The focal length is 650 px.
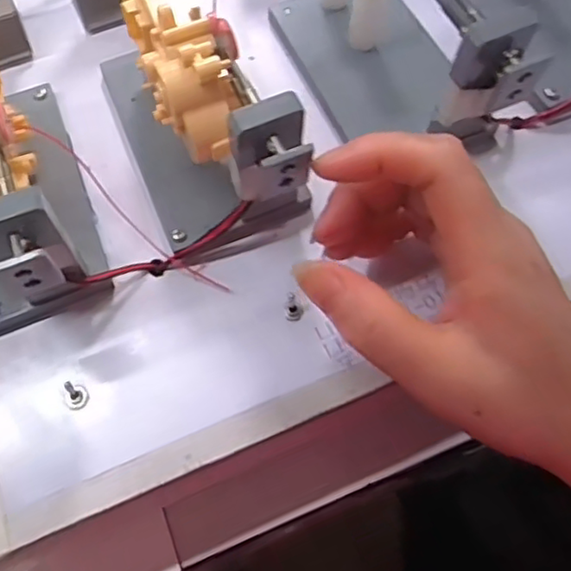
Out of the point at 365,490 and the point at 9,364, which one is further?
the point at 365,490

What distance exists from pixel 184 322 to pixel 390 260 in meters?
0.095

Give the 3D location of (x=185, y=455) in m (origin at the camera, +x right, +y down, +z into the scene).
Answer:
(-0.041, 0.065, 0.269)

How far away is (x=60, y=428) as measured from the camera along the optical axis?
269mm

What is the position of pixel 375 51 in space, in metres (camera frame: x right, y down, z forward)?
(0.047, -0.123, 0.328)

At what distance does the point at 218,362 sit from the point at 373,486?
0.112 meters

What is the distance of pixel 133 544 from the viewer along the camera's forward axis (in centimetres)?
32.5

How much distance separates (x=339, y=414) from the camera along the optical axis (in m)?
0.342

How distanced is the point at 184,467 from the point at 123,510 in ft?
0.260

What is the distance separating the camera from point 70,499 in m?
0.261

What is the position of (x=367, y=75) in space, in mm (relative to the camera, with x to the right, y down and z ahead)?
(42, -108, 324)

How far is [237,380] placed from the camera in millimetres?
278

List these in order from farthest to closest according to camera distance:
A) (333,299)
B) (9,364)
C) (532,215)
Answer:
(532,215), (9,364), (333,299)

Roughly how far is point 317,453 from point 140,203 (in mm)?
151

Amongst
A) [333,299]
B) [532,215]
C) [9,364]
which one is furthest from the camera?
[532,215]

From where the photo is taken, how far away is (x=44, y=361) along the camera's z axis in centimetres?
27.8

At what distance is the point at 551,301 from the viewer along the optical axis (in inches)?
9.28

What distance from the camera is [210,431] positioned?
27.2cm

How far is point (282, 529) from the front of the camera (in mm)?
341

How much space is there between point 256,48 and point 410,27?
0.084 meters

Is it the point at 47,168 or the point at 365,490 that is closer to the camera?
the point at 47,168

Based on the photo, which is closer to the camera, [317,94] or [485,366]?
[485,366]
